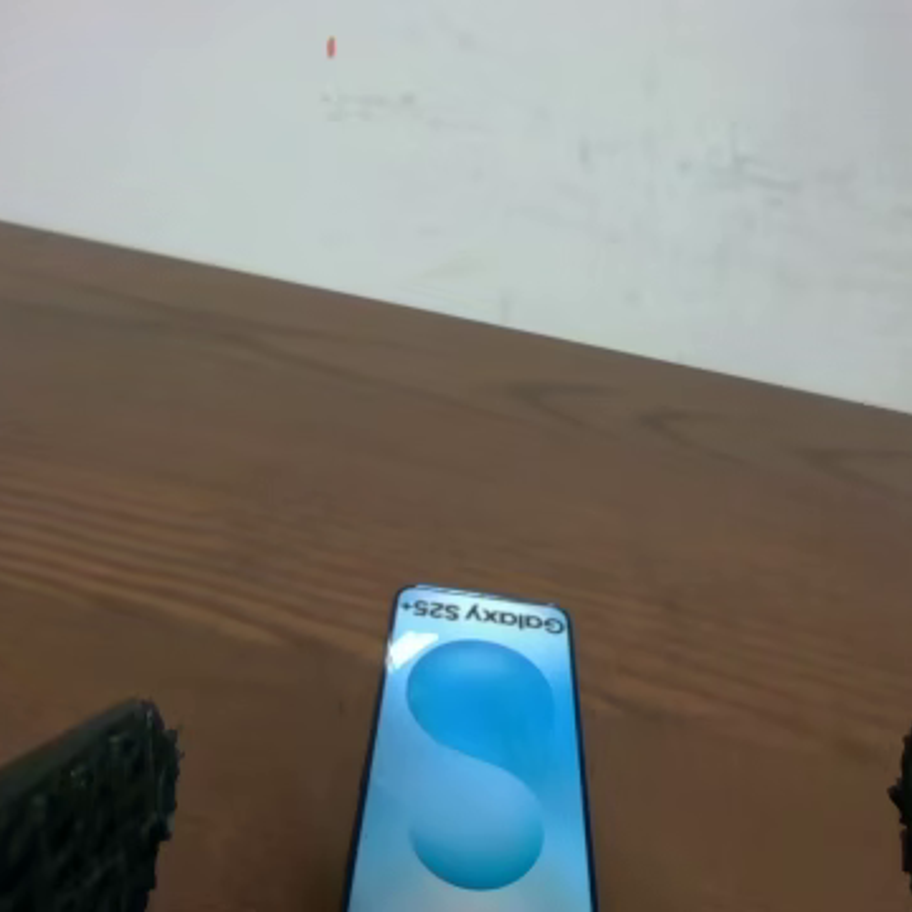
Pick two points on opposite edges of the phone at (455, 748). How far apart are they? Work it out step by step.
Actual size ≈ 7.4 cm
Opposite edges: (371, 748), (581, 748)
Size in the image = 581 - 371 = 210 px
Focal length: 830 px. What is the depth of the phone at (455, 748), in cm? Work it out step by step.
Distance from the camera = focal length × actual size / size in the image = 830 × 7.4 / 210 = 29.2 cm
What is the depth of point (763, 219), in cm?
56.6
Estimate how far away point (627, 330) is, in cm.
61.2
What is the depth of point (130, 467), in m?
0.395
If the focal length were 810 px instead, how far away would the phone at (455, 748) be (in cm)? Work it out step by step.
Distance from the camera = focal length × actual size / size in the image = 810 × 7.4 / 210 = 28.5 cm
